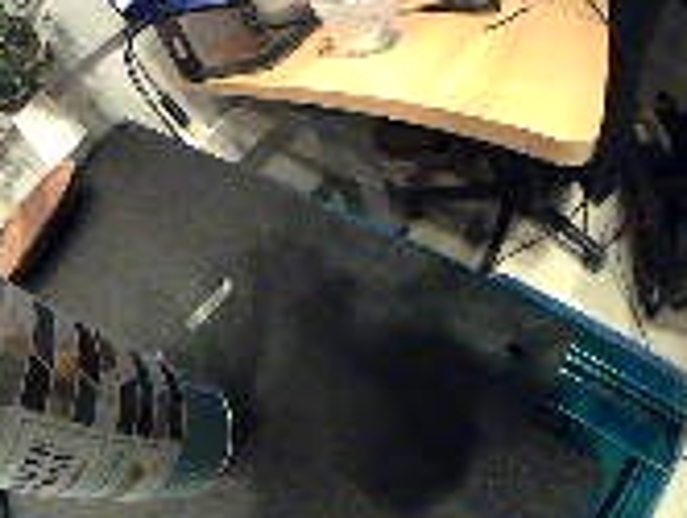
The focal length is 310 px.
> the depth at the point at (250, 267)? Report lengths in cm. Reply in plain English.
20.2 cm, roughly.
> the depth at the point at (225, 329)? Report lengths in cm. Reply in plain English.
18.1 cm, roughly.
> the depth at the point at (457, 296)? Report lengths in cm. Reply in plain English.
15.6 cm, roughly.
